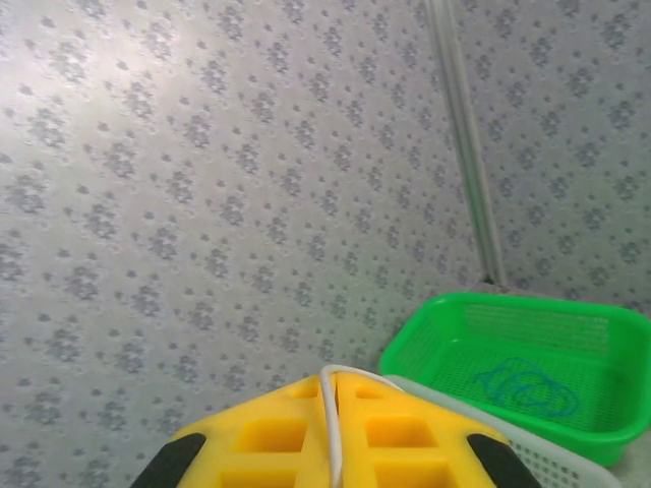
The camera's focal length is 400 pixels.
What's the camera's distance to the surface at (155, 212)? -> 57.3 cm
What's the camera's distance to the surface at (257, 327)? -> 68.7 cm
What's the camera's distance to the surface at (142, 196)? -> 56.2 cm
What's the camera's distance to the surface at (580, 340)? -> 66.4 cm
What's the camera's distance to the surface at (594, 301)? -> 84.2 cm
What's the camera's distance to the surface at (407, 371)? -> 72.5 cm
